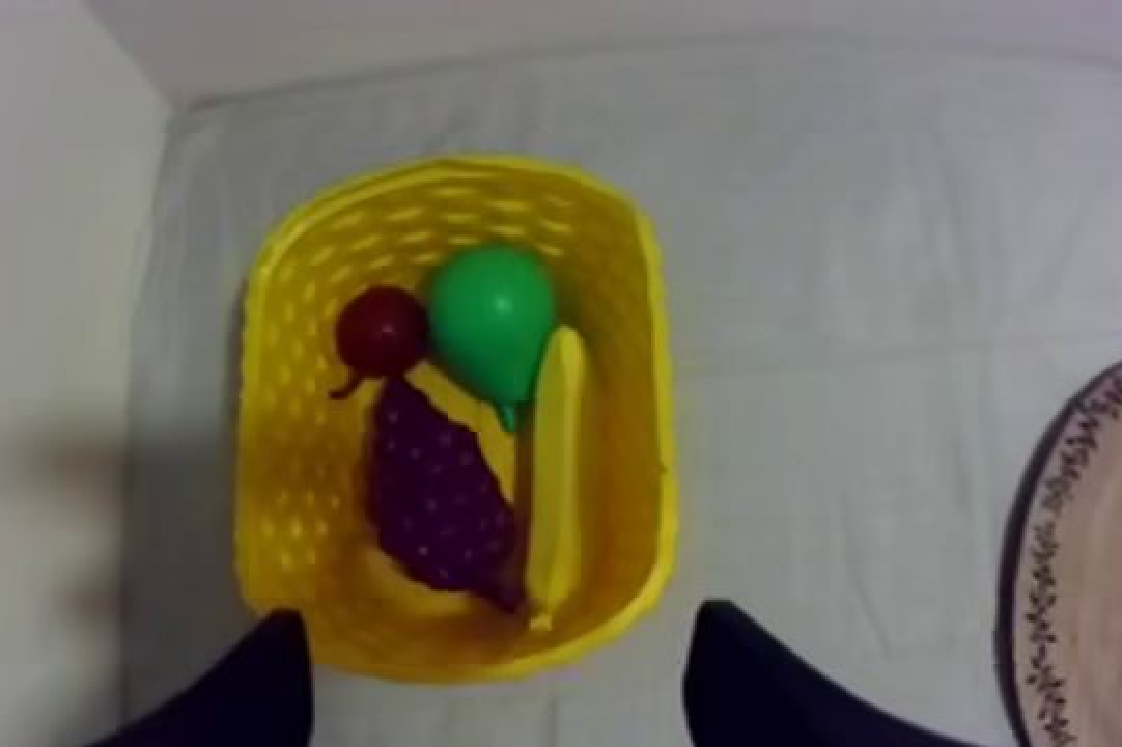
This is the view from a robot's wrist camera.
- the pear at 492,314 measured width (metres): 0.064
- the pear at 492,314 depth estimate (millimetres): 402
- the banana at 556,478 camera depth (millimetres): 378
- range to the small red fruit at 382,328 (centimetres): 42.6
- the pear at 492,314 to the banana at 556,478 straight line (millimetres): 88
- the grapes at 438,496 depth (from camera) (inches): 15.3
